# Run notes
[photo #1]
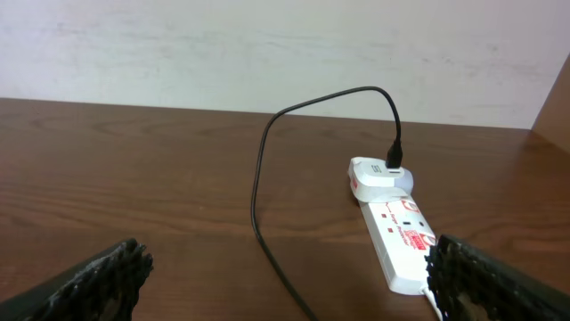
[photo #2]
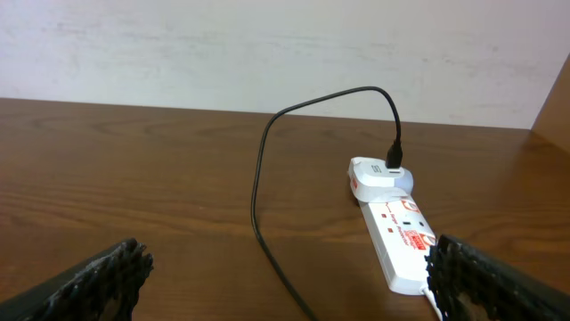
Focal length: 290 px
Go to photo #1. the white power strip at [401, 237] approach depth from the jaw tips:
16.7 cm
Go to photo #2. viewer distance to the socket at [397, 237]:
29.8 cm
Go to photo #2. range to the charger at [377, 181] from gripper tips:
26.4 cm
